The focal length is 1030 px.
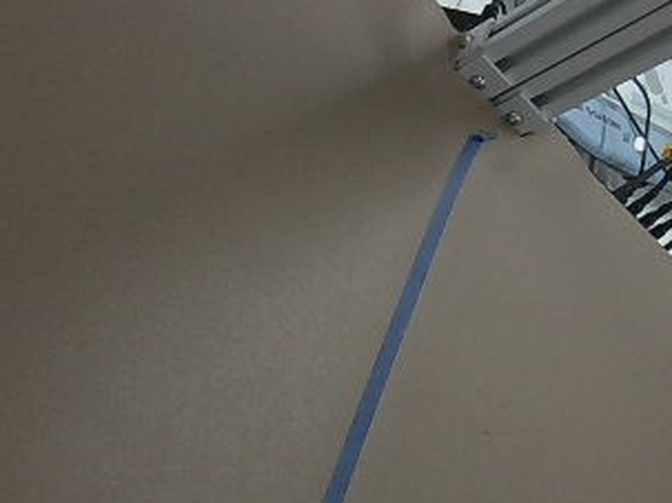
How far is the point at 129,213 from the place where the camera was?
442mm

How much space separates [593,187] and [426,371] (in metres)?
0.21

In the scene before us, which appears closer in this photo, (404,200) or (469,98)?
(404,200)

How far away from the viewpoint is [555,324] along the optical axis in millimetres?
591

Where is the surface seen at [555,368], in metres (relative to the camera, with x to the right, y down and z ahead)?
(0.125, 0.067, 0.579)

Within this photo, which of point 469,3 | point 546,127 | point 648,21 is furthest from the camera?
point 469,3

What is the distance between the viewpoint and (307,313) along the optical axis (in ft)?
1.58

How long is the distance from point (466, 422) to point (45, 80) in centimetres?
25.5

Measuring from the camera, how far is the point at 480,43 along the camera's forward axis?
582 mm

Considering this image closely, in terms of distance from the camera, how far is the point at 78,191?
431 millimetres

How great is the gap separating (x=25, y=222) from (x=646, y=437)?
387mm

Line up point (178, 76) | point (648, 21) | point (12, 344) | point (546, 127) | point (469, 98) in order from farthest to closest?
point (546, 127) > point (469, 98) > point (648, 21) > point (178, 76) > point (12, 344)

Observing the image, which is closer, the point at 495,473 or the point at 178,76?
the point at 178,76

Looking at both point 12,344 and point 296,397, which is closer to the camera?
point 12,344

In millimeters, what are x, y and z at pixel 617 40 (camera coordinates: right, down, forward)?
(150, -113, 539)

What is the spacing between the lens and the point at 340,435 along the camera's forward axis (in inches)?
18.58

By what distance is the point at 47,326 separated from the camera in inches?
15.97

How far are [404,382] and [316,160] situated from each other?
0.12 metres

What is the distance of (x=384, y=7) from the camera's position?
579 mm

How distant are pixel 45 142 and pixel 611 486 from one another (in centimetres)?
35.8

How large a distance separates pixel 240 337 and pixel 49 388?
3.42 inches

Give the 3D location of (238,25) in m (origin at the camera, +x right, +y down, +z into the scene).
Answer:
(-0.046, -0.109, 0.509)

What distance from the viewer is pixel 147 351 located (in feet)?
1.40
